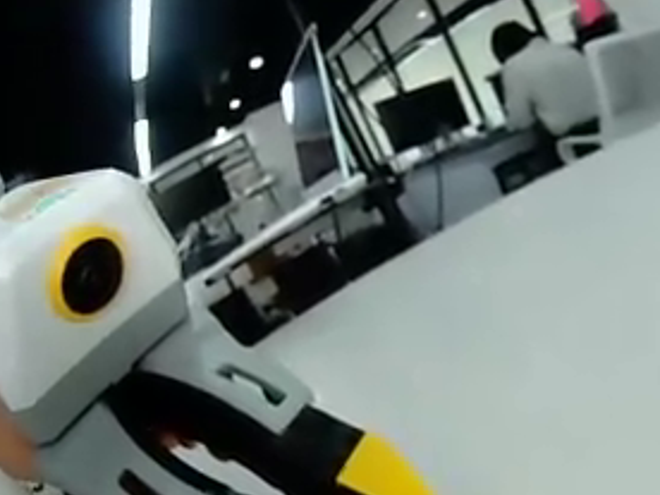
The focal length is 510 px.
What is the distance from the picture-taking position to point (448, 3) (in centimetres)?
373.2

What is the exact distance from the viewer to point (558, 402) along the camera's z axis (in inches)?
8.13

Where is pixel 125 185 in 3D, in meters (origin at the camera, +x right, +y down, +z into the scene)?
(-0.062, -0.020, 0.144)

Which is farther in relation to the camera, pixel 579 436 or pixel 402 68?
pixel 402 68

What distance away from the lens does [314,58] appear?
70.9 cm

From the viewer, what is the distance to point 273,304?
353.2 cm

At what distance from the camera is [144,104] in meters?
4.015

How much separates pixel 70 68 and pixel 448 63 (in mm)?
2924

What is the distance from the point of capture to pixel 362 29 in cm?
451.2

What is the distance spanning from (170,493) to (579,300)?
271 millimetres

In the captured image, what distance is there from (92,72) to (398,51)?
8.531 feet

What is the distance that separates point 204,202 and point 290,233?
2.807 meters

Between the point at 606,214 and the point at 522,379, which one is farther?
the point at 606,214

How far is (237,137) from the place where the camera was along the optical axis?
5.094 meters

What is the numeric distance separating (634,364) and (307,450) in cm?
16.2

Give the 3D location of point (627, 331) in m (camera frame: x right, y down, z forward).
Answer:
(0.156, 0.041, 0.232)

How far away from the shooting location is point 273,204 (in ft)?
14.806

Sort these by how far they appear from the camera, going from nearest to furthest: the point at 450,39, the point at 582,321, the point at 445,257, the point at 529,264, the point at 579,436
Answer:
the point at 579,436
the point at 582,321
the point at 529,264
the point at 445,257
the point at 450,39

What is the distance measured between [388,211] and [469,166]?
1.330 meters

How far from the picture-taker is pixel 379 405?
295mm

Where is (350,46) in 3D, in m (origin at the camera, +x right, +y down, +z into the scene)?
(0.102, -1.989, 4.764)

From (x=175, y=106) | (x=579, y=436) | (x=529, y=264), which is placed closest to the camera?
(x=579, y=436)

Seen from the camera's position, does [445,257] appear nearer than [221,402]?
No
